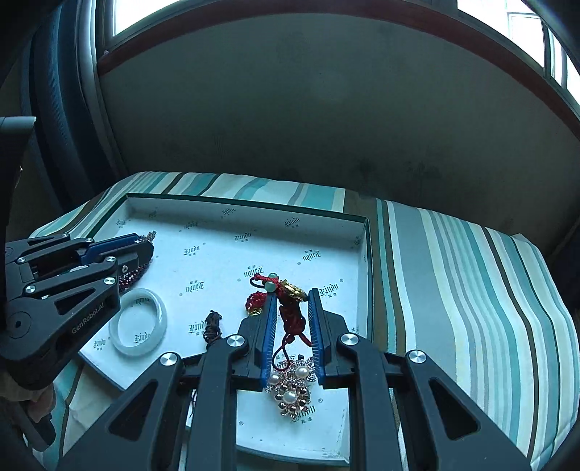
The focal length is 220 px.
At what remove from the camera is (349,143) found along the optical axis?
48.9 cm

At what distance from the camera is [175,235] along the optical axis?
0.772 ft

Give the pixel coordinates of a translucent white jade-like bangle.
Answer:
(139, 322)

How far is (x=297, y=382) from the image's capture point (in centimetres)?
12.3

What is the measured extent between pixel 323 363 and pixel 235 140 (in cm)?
59.2

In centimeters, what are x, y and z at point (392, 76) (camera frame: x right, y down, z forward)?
(21.0, -35.8, 34.1)

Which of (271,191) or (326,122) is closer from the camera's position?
(271,191)

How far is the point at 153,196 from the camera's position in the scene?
242 mm

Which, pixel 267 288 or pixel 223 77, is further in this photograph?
pixel 223 77

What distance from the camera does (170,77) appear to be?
0.406m

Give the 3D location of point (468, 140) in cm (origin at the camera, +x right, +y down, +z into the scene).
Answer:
(43.4, -25.7, 38.1)

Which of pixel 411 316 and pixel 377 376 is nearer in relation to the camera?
pixel 377 376

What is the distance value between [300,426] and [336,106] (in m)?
0.544

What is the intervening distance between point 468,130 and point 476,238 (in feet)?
1.045

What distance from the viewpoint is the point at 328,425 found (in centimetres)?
11.3

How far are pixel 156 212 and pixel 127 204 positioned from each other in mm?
59

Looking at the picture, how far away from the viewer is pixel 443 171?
465 mm

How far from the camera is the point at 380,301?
191mm
